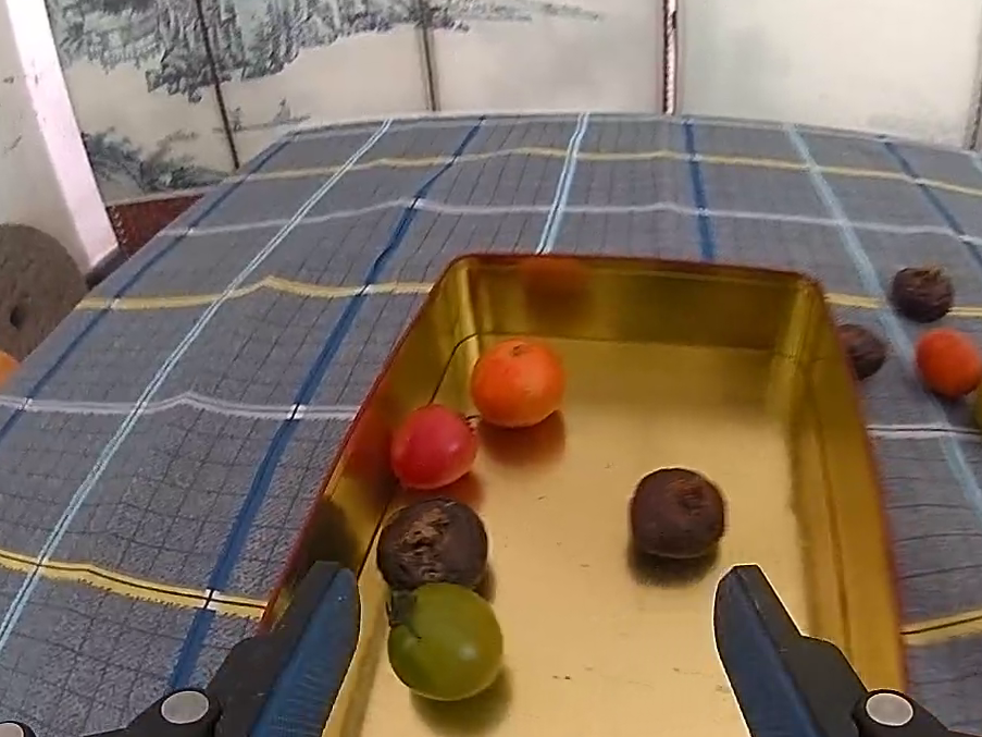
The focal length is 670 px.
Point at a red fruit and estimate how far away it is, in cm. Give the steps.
Position in the image: (434, 446)
Endpoints: (390, 447), (477, 447)
Size in the image = 477 - 390 = 87 px
Actual size ≈ 3.4 cm
Depth = focal length · actual size / size in the image = 670 · 3.4 / 87 = 26.2 cm
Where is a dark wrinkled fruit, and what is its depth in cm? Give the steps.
Position in the image: (434, 544)
Endpoints: (377, 548), (488, 541)
Size in the image = √((488 - 377)² + (548 - 541)²) = 111 px
Actual size ≈ 3.8 cm
Depth = focal length · actual size / size in the image = 670 · 3.8 / 111 = 22.9 cm
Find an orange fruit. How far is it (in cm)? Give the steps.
Position in the image: (518, 381)
Endpoints: (469, 383), (564, 383)
Size in the image = 564 - 469 = 95 px
Actual size ≈ 4.0 cm
Depth = focal length · actual size / size in the image = 670 · 4.0 / 95 = 28.2 cm
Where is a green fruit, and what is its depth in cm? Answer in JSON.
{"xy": [447, 642], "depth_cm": 18.3}
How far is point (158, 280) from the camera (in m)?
0.437
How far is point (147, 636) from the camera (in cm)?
21.8
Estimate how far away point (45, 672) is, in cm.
20.0
